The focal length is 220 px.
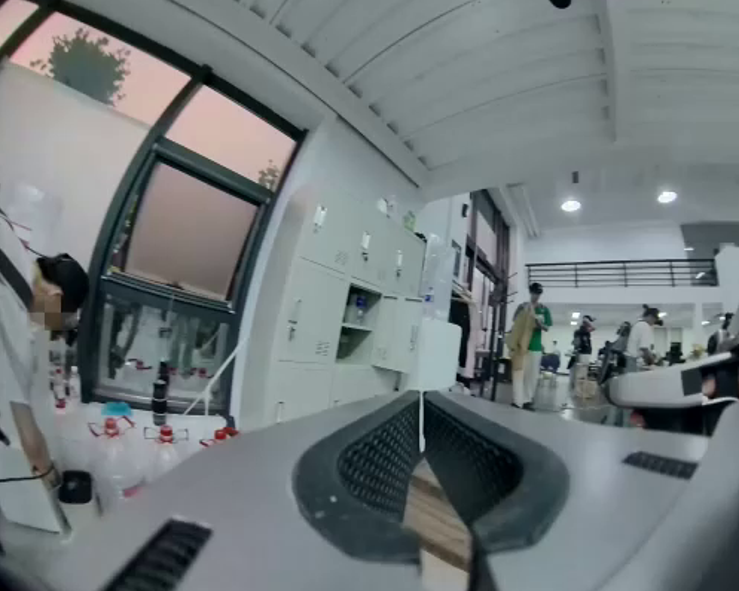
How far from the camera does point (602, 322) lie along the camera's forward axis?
4.21m

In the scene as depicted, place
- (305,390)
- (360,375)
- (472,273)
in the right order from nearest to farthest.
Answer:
(305,390) → (360,375) → (472,273)

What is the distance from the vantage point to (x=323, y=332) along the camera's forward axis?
1065 millimetres

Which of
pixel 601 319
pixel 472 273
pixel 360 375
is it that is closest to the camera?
pixel 360 375

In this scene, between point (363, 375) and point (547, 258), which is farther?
point (547, 258)

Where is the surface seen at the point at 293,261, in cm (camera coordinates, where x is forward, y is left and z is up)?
(96.2, 32.9, 14.4)

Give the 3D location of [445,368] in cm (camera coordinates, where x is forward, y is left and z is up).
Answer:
(158.3, -55.4, -55.7)

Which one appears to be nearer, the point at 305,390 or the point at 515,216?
the point at 305,390

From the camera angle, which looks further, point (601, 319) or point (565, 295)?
point (565, 295)

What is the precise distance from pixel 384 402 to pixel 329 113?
80.17 inches

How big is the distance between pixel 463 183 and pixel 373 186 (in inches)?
34.90

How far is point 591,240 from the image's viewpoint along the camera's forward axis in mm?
4710

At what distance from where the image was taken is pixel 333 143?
154.9 cm

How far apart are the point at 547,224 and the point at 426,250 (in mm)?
7026

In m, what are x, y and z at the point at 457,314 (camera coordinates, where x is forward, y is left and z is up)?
(2.433, -0.997, -0.232)

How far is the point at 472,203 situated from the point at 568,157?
119.79 inches

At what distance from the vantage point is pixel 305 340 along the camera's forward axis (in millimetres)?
1005

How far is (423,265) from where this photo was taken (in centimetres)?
158.2

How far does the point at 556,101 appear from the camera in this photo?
0.93m

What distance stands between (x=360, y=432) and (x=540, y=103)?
2120 millimetres

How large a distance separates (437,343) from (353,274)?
0.79 meters

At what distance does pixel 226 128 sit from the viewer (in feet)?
4.22

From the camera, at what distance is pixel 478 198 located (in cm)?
434.5
